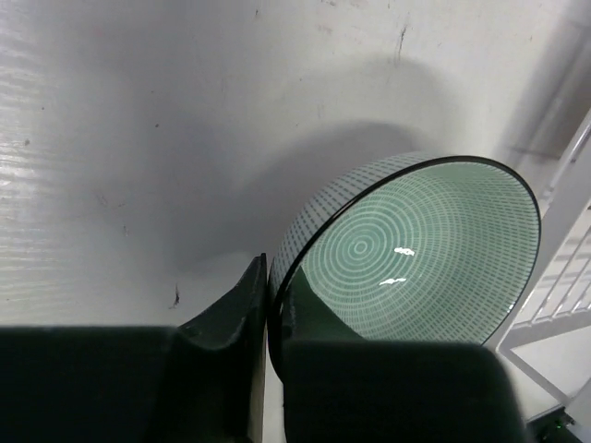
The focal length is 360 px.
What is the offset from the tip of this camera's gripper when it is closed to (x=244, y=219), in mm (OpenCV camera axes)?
(-15, -20, 5)

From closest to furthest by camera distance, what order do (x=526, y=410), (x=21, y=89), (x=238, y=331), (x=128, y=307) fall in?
(x=238, y=331), (x=21, y=89), (x=128, y=307), (x=526, y=410)

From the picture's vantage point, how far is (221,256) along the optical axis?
0.521ft

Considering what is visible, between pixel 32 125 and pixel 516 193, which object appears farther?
pixel 516 193

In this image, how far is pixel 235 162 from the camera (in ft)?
0.46

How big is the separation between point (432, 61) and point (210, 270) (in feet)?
0.44

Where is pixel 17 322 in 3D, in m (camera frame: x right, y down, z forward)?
(-0.103, 0.037, 0.133)

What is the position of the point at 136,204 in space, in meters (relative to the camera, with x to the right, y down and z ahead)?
(-0.058, -0.007, 0.131)

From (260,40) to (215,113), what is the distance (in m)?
0.03

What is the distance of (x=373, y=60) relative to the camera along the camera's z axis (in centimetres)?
14.5

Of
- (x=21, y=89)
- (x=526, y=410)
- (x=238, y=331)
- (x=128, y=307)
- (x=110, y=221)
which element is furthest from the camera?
(x=526, y=410)

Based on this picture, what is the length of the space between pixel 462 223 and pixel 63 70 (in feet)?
0.51

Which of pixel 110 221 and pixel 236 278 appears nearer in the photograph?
pixel 110 221

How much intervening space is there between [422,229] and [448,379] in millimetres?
144

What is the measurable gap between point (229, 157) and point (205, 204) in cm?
2.1

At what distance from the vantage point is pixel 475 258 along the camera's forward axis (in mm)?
162

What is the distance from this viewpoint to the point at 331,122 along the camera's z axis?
151 millimetres

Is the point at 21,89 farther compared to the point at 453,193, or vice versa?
the point at 453,193

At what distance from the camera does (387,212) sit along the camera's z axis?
0.16 m

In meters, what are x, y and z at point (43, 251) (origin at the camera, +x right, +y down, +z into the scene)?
(-0.088, 0.010, 0.125)

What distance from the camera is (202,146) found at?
0.13 metres

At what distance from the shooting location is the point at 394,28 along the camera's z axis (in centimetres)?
14.2

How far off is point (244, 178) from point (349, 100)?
2.14 inches

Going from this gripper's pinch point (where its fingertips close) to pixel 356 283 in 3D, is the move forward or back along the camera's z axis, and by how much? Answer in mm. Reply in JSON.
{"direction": "forward", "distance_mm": 28}

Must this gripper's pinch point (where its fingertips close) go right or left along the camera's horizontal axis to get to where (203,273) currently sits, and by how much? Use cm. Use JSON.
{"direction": "left", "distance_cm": 3.4}

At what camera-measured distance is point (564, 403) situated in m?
0.61

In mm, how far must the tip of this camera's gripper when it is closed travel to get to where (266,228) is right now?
21
